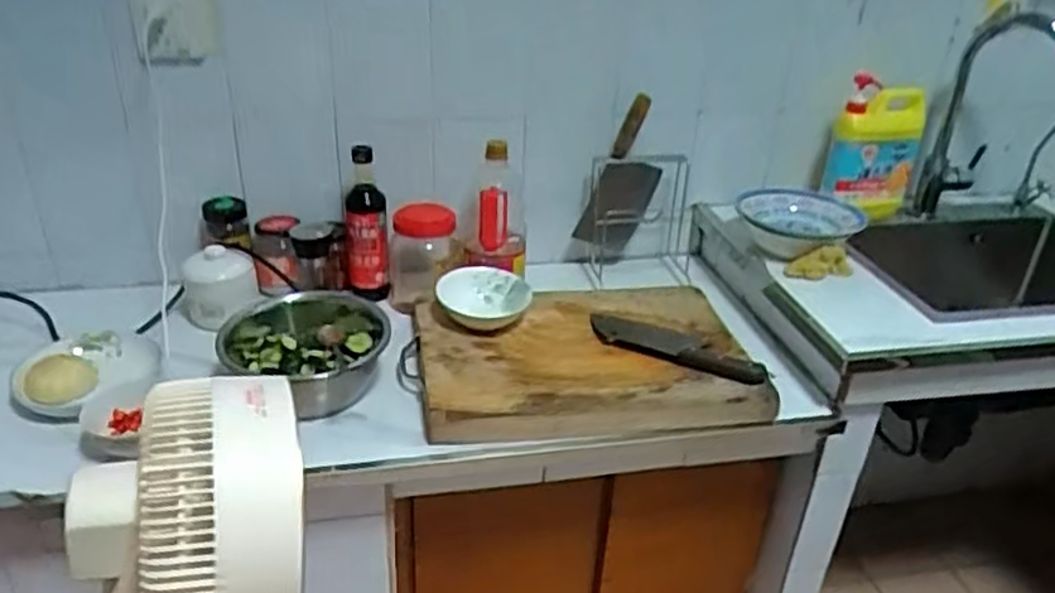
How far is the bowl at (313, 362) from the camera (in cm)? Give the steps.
Opposite edges: (214, 343), (389, 343)
Actual size: about 22.1 cm
Size in pixels = 389 - 214 = 175 px
Focal length: about 800 px
Distance = focal length * actual size / size in pixels = 800 * 22.1 / 175 = 101.0 cm
